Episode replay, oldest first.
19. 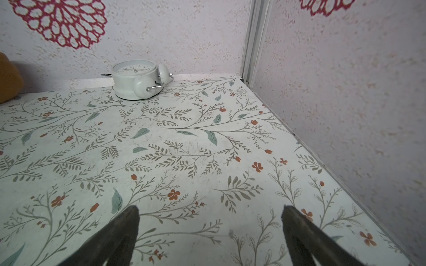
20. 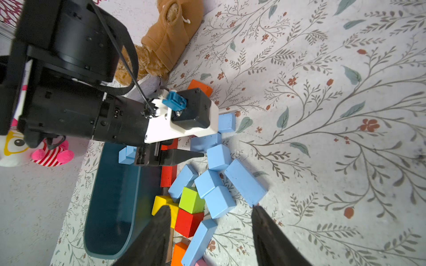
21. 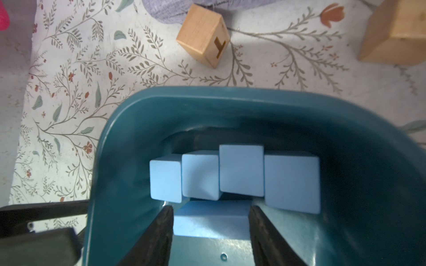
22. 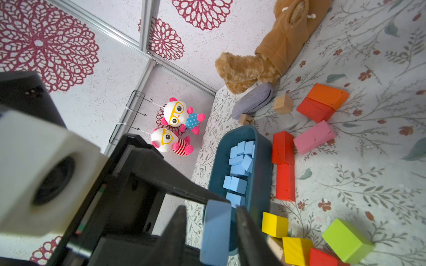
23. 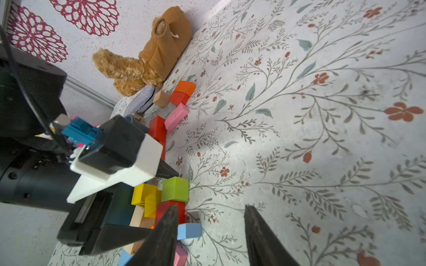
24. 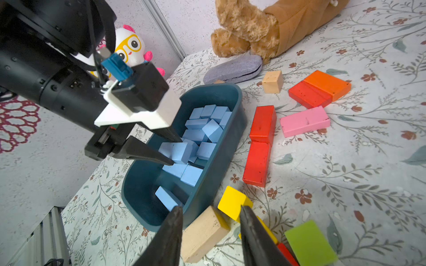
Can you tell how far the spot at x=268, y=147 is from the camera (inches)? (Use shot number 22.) The camera is separated from the spot at x=268, y=147 by 12 inches.
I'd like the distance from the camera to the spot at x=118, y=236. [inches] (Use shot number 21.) The z-distance from the camera to the spot at x=118, y=236 is 5 inches.
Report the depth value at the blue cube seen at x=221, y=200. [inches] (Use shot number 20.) The estimated depth of the blue cube seen at x=221, y=200 from the camera is 8 inches.
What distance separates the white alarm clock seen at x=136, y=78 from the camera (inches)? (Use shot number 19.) The estimated depth of the white alarm clock seen at x=136, y=78 from the camera is 13 inches.
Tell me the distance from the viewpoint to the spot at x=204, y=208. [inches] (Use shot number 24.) The camera sees the spot at x=204, y=208 at a depth of 8 inches.
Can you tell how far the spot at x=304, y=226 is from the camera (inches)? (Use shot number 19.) The depth of the spot at x=304, y=226 is 3 inches.
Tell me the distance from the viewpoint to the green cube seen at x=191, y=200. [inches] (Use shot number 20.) Along the camera's viewing axis, the green cube seen at x=191, y=200 is 9 inches out.
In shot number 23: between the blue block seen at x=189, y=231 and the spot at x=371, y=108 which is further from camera Of the two, the blue block seen at x=189, y=231 and the spot at x=371, y=108, the farther is the blue block seen at x=189, y=231.
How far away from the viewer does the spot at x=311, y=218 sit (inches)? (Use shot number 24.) Judging by eye, the spot at x=311, y=218 is 7 inches from the camera.
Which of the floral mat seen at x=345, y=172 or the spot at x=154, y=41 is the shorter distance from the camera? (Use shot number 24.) In the comparison between the floral mat seen at x=345, y=172 and the spot at x=154, y=41, the closer to the camera is the floral mat seen at x=345, y=172.
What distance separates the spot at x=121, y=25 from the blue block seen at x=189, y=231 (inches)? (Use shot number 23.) As the crow flies, the spot at x=121, y=25 to the blue block seen at x=189, y=231 is 26 inches.
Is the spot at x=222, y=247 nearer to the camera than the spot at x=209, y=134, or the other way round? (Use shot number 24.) Between the spot at x=209, y=134 and the spot at x=222, y=247, the one closer to the camera is the spot at x=222, y=247.
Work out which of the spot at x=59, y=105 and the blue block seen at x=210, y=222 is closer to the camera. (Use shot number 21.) Of the spot at x=59, y=105 and the blue block seen at x=210, y=222, the lower depth value goes to the blue block seen at x=210, y=222.
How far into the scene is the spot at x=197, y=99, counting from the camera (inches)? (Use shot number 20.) Seen from the camera, the spot at x=197, y=99 lies at a depth of 6 inches.
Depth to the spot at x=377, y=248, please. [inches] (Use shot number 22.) The distance from the camera to the spot at x=377, y=248 is 7 inches.
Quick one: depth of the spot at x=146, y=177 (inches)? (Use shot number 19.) Along the camera's viewing axis, the spot at x=146, y=177 is 8 inches out.
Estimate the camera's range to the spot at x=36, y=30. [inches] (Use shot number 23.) The spot at x=36, y=30 has a depth from the camera of 21 inches.
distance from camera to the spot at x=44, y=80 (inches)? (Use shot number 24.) The camera is separated from the spot at x=44, y=80 by 6 inches.
